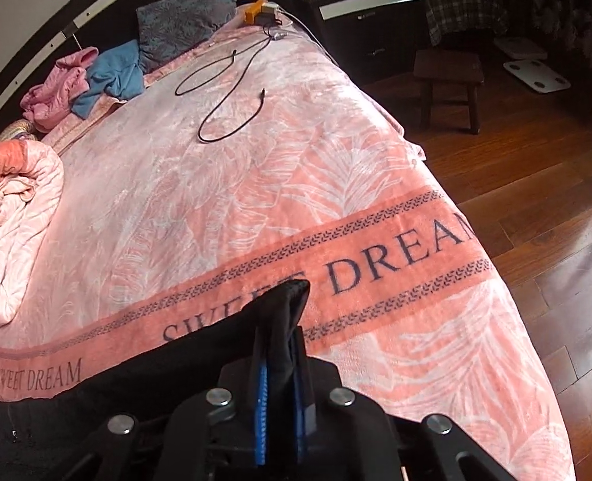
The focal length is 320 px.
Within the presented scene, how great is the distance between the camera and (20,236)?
23.67 inches

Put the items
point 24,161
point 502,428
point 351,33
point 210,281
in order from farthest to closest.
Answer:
1. point 351,33
2. point 24,161
3. point 210,281
4. point 502,428

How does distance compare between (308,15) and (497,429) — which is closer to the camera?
(497,429)

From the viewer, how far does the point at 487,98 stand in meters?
1.055

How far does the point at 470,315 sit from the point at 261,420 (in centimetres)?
26.6

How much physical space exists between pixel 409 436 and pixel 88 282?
0.562 m

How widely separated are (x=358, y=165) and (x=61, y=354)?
1.851ft

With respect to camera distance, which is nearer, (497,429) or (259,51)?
(497,429)

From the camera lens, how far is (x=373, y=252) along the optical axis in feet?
1.104

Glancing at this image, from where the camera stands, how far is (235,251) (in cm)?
39.1

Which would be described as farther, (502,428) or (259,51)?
(259,51)

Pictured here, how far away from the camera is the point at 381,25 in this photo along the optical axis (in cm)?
108.2

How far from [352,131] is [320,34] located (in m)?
0.912

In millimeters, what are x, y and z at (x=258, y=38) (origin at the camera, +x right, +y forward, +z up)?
(-113, 869, 659)

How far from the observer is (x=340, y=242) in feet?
1.166

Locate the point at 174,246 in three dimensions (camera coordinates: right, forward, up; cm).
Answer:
(-17.7, 43.5, -0.7)

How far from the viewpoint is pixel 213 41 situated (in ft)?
3.171

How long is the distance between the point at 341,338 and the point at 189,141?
499 mm

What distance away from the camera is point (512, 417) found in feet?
0.643

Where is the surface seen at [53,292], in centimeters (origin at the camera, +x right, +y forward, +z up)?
(-50.3, 50.6, -10.1)

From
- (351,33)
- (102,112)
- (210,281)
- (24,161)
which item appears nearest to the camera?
(210,281)

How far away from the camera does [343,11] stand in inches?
39.73

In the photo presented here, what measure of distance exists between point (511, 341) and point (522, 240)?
65.2cm
